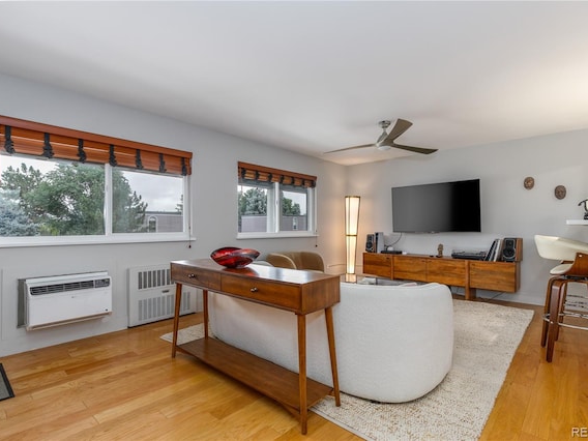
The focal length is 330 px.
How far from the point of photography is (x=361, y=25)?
196 cm

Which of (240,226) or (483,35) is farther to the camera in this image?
(240,226)

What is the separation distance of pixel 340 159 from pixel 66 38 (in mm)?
4231

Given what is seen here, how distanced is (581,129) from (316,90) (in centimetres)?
348

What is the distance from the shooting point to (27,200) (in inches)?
116

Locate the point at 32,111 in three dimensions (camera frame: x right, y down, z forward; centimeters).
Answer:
(-221, -93, 288)

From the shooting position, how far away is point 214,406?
192 cm

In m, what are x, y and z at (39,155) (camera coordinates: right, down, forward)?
(-2.21, -0.56, 2.96)

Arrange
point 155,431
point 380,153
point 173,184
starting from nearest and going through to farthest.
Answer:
point 155,431 → point 173,184 → point 380,153

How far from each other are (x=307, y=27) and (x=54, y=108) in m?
2.42

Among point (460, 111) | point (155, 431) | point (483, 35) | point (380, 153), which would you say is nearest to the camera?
point (155, 431)

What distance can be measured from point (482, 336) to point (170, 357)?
271 cm

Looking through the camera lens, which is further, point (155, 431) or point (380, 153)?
point (380, 153)

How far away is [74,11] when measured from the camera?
1905 mm

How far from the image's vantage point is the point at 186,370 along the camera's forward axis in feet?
7.91

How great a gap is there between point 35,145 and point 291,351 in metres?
2.77

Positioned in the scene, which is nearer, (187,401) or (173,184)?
(187,401)

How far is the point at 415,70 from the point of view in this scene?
8.21 feet

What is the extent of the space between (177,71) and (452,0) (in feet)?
6.48

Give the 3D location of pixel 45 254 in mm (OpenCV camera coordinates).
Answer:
(-2161, 293, 2946)

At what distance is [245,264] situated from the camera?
2282mm

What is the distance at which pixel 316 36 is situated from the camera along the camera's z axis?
2080 mm

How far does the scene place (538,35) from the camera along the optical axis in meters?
2.00
